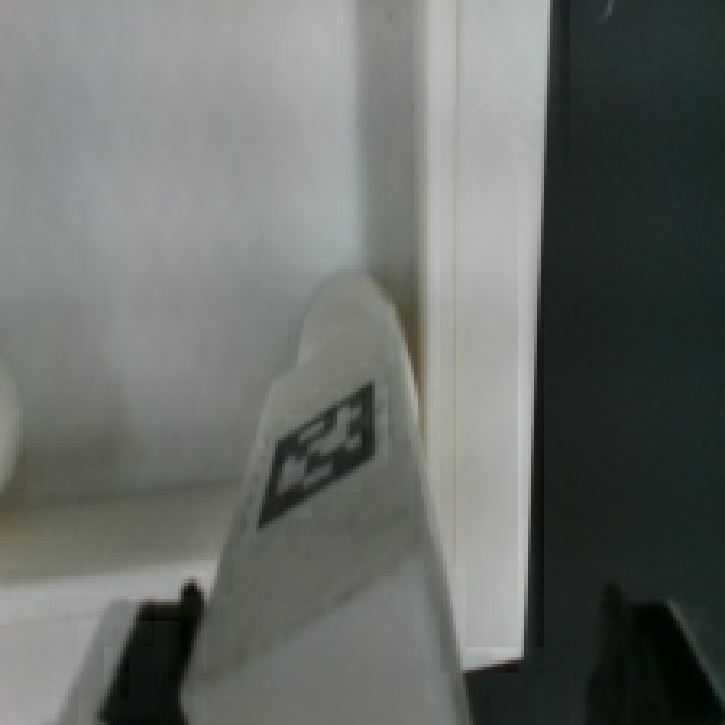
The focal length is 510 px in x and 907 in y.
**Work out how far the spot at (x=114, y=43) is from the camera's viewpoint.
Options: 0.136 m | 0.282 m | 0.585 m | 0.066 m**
0.136 m

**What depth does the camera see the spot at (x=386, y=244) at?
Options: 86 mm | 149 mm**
149 mm

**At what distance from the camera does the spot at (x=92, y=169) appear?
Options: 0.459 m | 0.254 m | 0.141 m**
0.141 m

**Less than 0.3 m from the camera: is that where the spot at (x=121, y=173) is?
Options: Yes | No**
Yes

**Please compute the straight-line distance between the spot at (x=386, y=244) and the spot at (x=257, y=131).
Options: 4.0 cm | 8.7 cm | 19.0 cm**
4.0 cm

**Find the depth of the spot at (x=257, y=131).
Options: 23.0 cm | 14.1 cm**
14.1 cm

